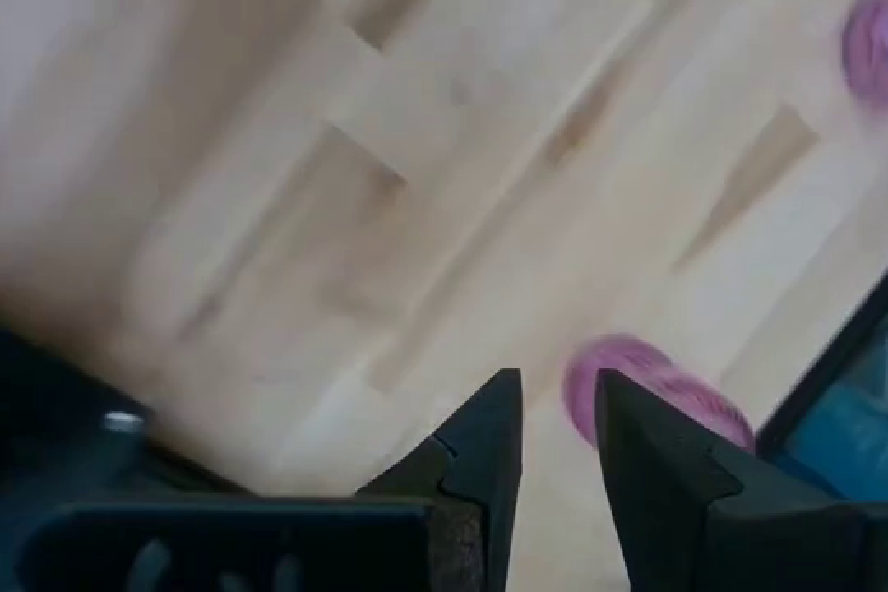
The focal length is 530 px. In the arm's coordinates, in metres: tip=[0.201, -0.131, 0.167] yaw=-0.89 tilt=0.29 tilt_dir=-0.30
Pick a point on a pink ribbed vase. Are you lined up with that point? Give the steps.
Pink ribbed vase: pixel (617, 352)
Where the gripper would land: (453, 275)
Offset right in the image ≈ 0.095 m
Offset up in the image ≈ -0.050 m
Image right, in the arm's axes = (cos(yaw), sin(yaw)) = (cos(-0.89), sin(-0.89)) = (0.629, -0.777)
Image up, in the arm's axes = (-sin(yaw), cos(yaw)) = (0.777, 0.629)
Move = offset right * image right + offset up * image up = 0.095 * (0.629, -0.777) + (-0.050) * (0.777, 0.629) = (0.021, -0.105) m
New position = tip + move = (0.201, -0.131) + (0.021, -0.105) = (0.222, -0.236) m
Distance to move = sqrt(0.021^2 + (-0.105)^2) = 0.107 m
Lined up (within 0.02 m)? 0.107 >= 0.02, so no
